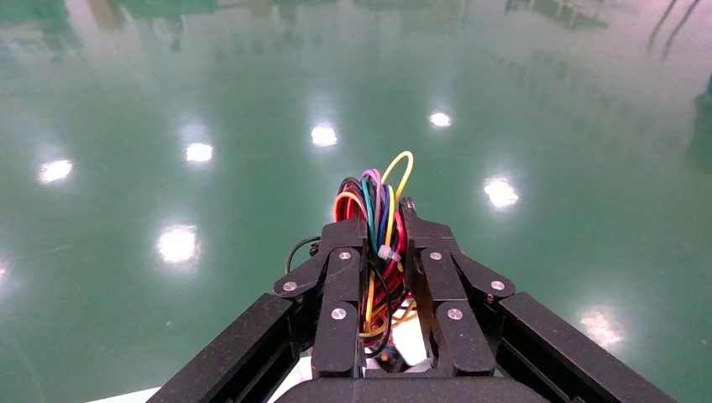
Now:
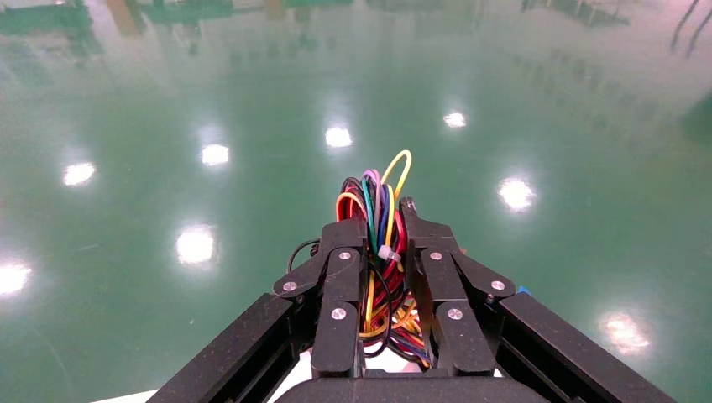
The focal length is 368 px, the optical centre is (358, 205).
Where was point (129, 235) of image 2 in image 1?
[106, 235]
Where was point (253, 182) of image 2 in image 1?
[236, 181]
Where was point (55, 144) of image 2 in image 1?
[29, 141]
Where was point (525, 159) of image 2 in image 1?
[508, 158]
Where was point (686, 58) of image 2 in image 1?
[662, 62]
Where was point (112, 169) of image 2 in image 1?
[90, 167]
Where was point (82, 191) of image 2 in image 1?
[57, 189]
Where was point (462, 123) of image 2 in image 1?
[446, 123]
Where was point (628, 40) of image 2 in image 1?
[608, 43]
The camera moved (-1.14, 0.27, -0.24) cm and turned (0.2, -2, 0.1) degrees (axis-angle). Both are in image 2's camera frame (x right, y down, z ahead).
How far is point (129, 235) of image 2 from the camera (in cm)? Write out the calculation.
Match in image 1: (106, 235)
Lens distortion: small
Without the rotation = (106, 235) rotated by (-0.2, 2, -0.1) degrees = (124, 236)
Shift in x = 124 - 129 = -5 px, too small to triangulate
Estimated depth ≈ 95.7 cm
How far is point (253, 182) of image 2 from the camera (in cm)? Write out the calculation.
Match in image 1: (236, 181)
Lens distortion: small
Without the rotation = (236, 181) rotated by (-0.2, 2, -0.1) degrees = (250, 183)
Shift in x = 250 - 253 = -3 px, too small to triangulate
Estimated depth ≈ 111.8 cm
